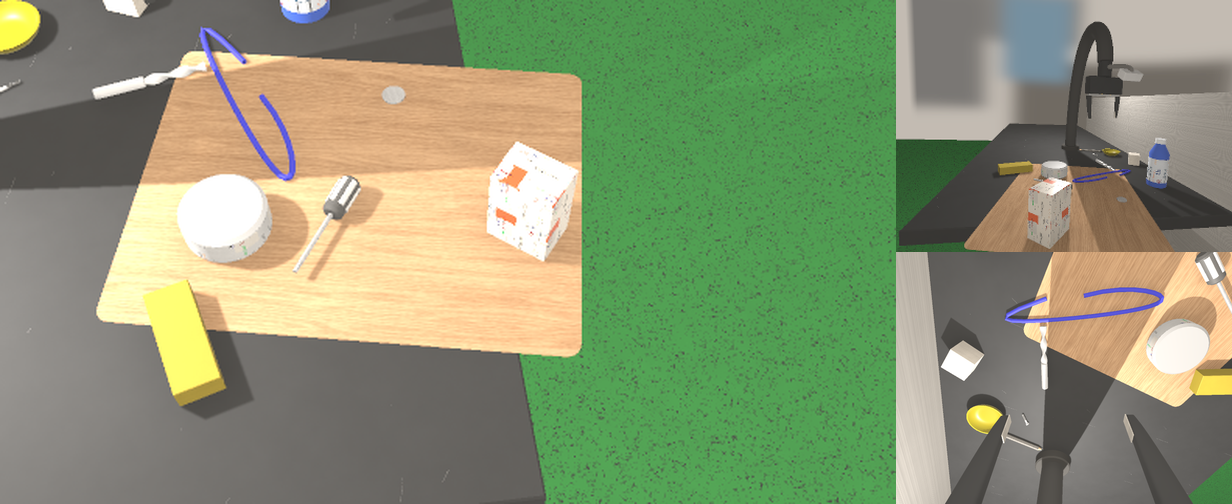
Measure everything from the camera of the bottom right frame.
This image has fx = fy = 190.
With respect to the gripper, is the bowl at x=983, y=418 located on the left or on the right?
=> Left, I think.
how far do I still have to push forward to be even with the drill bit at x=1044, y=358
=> About 17.8 centimetres along the axis.
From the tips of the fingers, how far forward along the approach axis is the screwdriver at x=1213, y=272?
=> 16.1 centimetres or so.
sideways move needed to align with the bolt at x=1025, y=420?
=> 8.9 centimetres to the left to line up with the bolt at x=1025, y=420.
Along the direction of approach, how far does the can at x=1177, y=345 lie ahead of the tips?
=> Approximately 14.8 centimetres.
